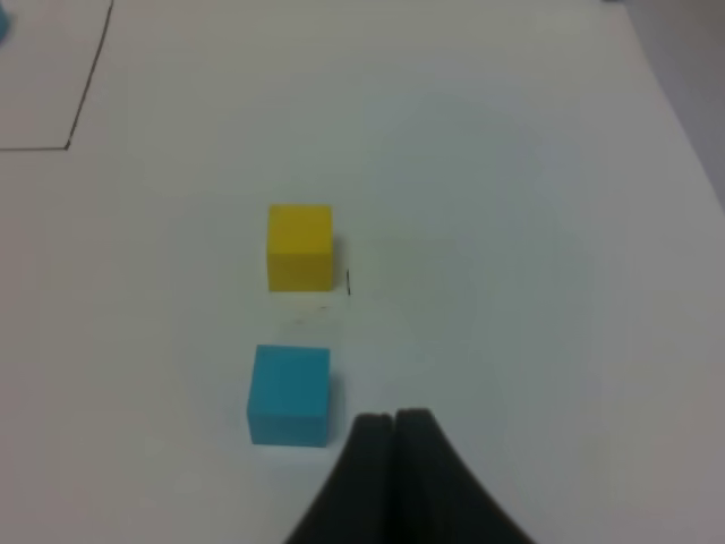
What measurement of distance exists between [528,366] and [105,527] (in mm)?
247

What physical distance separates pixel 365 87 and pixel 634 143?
0.722ft

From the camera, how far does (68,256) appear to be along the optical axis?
0.446m

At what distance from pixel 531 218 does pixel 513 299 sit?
0.077 meters

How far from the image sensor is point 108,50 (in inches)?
23.07

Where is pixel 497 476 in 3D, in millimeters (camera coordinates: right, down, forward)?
(74, 107, 367)

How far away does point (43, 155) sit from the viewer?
502 mm

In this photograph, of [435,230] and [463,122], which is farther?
[463,122]

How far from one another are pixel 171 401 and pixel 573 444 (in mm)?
225

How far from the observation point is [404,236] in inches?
18.60

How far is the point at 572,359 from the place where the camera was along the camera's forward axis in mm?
415

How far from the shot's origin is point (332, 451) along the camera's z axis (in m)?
0.372

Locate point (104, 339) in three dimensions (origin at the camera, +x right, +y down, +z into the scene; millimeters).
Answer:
(-152, 37, 409)

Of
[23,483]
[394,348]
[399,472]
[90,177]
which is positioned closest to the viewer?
[399,472]

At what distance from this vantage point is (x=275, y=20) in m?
0.626

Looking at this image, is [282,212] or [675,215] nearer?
[282,212]

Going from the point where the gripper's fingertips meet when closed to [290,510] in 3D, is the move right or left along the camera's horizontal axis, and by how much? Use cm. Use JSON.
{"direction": "left", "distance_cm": 4.0}

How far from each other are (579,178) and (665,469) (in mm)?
227

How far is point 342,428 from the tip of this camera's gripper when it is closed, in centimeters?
26.7

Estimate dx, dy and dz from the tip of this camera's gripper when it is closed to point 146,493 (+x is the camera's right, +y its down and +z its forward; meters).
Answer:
(-0.114, 0.081, 0.234)

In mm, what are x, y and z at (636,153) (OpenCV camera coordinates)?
(213, -95, 533)

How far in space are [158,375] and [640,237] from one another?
333 millimetres

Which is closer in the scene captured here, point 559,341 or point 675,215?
point 559,341

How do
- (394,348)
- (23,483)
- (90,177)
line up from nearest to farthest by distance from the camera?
(23,483), (394,348), (90,177)

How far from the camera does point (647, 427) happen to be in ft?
1.272

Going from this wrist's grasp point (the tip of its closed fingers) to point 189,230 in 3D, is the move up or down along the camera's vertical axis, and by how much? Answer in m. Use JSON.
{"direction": "up", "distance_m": 0.062}

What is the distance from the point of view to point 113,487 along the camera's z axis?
354 millimetres
